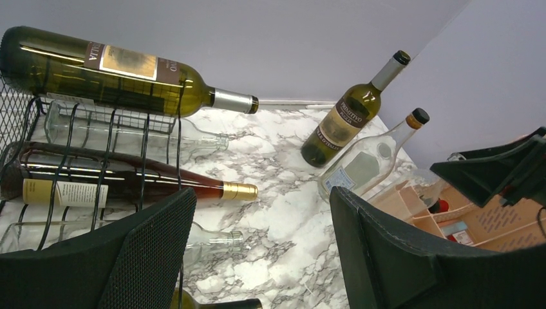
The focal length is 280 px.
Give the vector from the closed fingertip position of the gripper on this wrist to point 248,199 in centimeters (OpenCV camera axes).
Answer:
(-3.9, 5.1, 32.1)

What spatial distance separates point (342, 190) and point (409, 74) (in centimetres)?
90.8

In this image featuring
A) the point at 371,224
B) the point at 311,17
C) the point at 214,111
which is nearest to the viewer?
the point at 371,224

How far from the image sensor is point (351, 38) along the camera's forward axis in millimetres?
663

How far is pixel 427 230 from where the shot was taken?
58.3 cm

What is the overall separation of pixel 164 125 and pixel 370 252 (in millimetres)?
494

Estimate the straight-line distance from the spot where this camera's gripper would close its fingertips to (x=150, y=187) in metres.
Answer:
0.28

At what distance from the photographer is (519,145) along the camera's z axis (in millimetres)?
335

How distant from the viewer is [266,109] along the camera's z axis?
0.69m

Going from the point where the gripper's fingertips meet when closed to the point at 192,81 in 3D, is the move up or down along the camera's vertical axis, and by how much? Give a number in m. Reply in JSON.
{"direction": "up", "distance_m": 0.120}

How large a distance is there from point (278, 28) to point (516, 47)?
1.982 feet

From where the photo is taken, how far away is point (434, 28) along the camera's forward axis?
77.4 centimetres

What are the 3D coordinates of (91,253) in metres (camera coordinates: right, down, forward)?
(-0.042, 0.022, 0.063)

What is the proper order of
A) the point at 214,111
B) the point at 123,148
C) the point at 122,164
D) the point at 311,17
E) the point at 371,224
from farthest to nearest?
the point at 214,111, the point at 311,17, the point at 123,148, the point at 122,164, the point at 371,224

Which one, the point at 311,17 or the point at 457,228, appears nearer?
the point at 311,17

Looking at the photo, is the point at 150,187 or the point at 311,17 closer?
the point at 150,187

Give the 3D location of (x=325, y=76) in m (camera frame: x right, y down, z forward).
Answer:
(0.134, -0.218, 0.747)

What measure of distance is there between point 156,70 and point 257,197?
0.920ft

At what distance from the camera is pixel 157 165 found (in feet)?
1.31

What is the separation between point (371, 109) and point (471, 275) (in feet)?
1.65

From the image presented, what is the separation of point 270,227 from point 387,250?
428 millimetres

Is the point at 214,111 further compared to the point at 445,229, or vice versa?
the point at 445,229

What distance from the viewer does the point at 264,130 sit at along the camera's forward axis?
2.113 feet

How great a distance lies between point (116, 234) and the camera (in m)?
0.08

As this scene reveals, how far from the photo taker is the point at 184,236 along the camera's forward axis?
5.09 inches

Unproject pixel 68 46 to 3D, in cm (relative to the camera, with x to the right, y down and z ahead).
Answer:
(-22.8, -12.3, 30.4)

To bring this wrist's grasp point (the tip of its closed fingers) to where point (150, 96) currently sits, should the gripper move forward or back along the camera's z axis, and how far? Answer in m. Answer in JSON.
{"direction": "forward", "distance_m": 0.200}
